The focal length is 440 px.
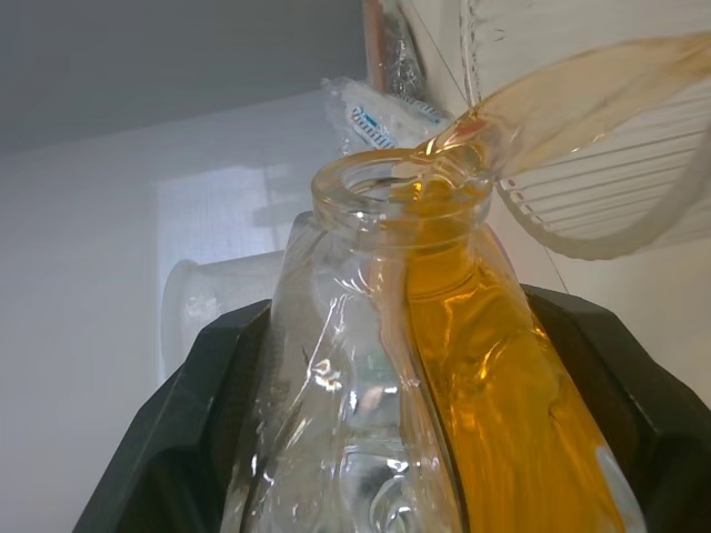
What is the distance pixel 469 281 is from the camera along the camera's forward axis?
3.12 inches

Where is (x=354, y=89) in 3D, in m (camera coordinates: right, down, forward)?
(0.000, -0.153, 0.383)

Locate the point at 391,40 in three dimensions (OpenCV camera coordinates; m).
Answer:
(0.037, -0.226, 0.439)

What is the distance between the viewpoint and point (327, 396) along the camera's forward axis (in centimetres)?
6.9

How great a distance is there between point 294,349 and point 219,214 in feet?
2.66

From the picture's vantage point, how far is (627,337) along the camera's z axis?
2.79 inches

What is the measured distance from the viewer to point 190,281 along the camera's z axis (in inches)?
13.22

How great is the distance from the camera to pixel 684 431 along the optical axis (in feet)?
0.19

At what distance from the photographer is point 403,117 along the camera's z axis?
36.8cm

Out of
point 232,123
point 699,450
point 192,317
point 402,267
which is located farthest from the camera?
point 232,123

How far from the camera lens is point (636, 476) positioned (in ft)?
0.20

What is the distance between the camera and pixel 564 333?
0.240ft

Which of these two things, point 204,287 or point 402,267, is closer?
point 402,267

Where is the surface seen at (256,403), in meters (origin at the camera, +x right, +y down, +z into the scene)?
(-0.016, 0.023, 0.072)

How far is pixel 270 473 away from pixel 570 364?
5.0cm

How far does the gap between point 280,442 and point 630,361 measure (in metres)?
0.06

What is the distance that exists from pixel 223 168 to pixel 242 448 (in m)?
0.83

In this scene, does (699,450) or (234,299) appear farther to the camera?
(234,299)

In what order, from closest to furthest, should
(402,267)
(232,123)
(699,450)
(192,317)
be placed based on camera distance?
1. (699,450)
2. (402,267)
3. (192,317)
4. (232,123)

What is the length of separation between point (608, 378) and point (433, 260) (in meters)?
0.03

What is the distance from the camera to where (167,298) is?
0.32 m

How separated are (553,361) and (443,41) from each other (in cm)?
34.6

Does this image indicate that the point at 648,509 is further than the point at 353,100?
No
